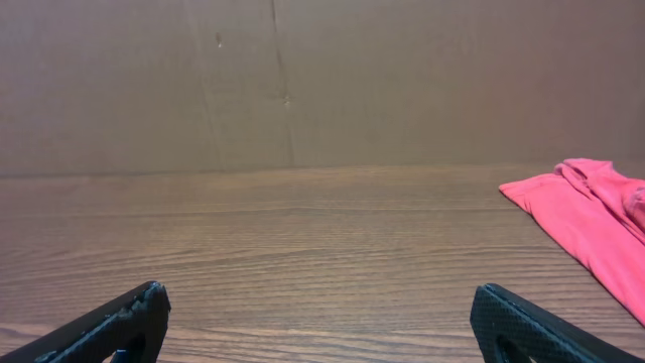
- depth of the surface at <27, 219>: 54.1 cm
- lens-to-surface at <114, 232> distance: 48.0 cm
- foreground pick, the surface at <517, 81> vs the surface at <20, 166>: the surface at <517, 81>
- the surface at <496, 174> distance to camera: 55.6 cm
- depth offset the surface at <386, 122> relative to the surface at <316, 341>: 29.8 cm
